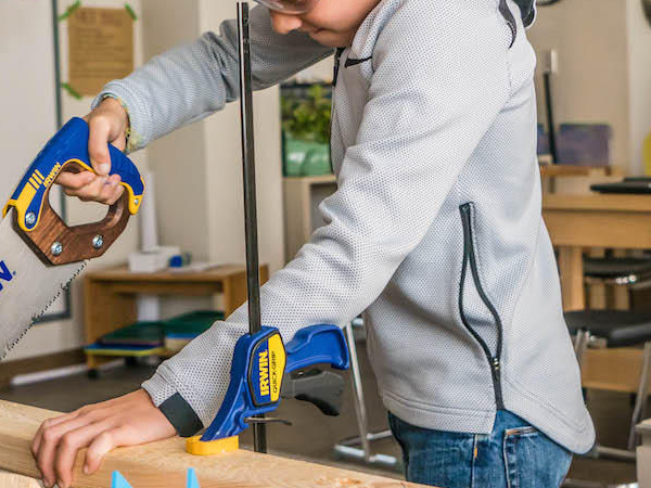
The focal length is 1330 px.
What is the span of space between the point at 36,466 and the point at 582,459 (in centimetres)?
309

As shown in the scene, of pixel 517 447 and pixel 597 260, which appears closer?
pixel 517 447

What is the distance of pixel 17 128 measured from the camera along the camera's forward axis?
18.7ft

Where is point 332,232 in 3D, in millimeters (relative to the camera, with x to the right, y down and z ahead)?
(6, -10, 1155)

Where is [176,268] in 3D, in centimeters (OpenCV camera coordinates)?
(-66, 11, 591)

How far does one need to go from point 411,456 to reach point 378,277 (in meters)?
0.32

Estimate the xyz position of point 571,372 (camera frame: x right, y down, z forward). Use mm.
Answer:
(263, 137, 1431)

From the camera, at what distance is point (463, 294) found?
1.30 m

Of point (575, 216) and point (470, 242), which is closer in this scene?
point (470, 242)

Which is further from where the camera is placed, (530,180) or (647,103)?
(647,103)

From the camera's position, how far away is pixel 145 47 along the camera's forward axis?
6168 mm

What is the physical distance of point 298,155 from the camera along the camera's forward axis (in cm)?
640

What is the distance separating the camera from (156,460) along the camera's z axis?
4.09 feet

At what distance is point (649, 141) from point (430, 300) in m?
4.53

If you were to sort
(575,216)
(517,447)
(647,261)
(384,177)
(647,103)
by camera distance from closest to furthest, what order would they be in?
(384,177) < (517,447) < (575,216) < (647,261) < (647,103)

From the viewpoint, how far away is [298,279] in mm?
1171

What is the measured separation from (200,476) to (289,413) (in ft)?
12.2

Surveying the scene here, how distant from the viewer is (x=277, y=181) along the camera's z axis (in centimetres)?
635

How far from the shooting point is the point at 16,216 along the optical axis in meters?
1.37

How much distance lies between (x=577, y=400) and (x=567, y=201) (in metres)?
2.77

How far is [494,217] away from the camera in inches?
51.4

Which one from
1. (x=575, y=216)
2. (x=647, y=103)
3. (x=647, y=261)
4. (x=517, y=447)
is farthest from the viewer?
(x=647, y=103)

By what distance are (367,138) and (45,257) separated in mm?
448
